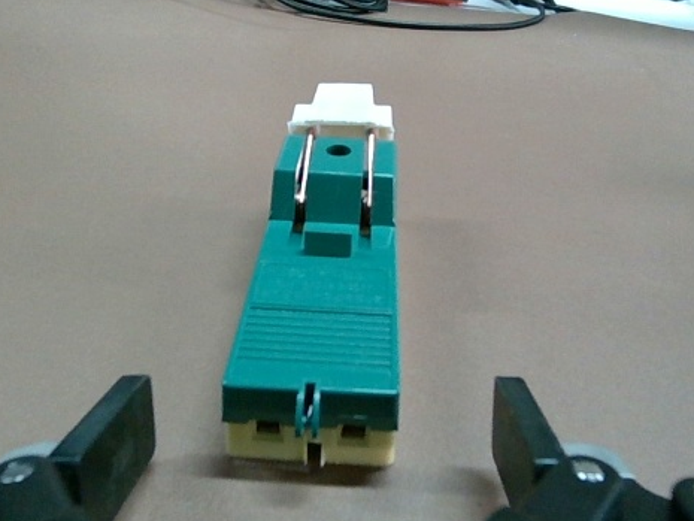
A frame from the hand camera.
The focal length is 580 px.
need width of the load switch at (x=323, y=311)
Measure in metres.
0.04 metres

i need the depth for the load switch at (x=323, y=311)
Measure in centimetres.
16 centimetres

